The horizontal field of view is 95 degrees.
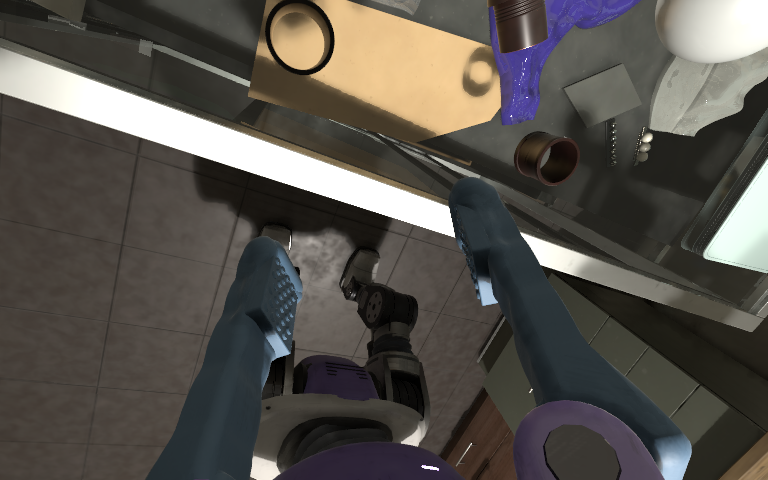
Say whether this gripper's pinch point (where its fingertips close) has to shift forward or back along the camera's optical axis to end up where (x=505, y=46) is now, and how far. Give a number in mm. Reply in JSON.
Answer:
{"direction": "forward", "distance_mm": 94}

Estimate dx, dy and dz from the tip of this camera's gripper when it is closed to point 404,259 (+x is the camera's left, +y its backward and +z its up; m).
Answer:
(-0.086, -1.246, -0.076)

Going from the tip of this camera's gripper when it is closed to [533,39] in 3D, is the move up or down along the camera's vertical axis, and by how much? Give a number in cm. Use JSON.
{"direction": "up", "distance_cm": 12.7}

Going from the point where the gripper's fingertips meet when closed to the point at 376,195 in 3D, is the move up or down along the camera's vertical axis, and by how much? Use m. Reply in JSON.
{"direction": "up", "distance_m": 0.036}

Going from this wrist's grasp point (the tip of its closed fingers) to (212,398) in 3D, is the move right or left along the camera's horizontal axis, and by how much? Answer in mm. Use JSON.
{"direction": "left", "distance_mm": 34}

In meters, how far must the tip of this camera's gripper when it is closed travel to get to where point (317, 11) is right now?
0.138

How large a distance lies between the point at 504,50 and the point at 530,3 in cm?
2.8

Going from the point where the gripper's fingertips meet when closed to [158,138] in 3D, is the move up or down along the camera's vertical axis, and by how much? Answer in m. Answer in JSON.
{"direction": "up", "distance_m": 0.065}

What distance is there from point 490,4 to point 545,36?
0.133 feet

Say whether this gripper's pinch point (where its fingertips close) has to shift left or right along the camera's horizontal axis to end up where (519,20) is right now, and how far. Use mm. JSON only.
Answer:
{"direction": "right", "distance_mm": 89}

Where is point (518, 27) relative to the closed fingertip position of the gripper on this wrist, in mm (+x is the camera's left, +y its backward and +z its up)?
(-89, -83, 133)

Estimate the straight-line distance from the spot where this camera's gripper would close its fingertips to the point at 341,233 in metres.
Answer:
1.142

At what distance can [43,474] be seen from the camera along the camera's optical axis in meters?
1.390

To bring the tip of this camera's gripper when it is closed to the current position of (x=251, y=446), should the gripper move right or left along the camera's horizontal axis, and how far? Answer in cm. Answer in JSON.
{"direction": "left", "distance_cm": 2.7}

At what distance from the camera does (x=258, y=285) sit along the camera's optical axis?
11.2cm

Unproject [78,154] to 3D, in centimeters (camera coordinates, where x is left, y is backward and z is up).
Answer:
(84.6, -97.1, 23.7)

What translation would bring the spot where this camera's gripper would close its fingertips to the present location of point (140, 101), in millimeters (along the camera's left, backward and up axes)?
(142, -76, 84)

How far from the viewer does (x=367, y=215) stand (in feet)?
4.145

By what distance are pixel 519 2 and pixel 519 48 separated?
25mm

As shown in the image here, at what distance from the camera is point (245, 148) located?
23.7cm
